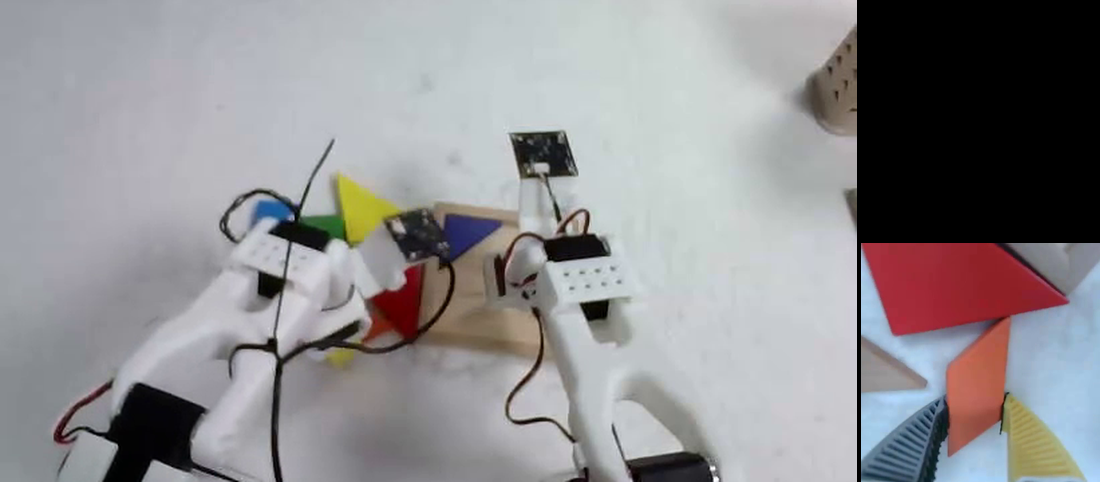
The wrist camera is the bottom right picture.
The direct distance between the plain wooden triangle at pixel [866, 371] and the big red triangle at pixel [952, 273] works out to 5.5 cm.
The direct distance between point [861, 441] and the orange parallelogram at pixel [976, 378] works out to 7.4 cm.
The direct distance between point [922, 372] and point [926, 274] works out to 4.5 cm.
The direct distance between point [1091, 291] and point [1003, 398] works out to 5.7 cm.
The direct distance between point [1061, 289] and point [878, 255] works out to 6.8 cm.
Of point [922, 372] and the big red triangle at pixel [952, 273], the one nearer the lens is the big red triangle at pixel [952, 273].
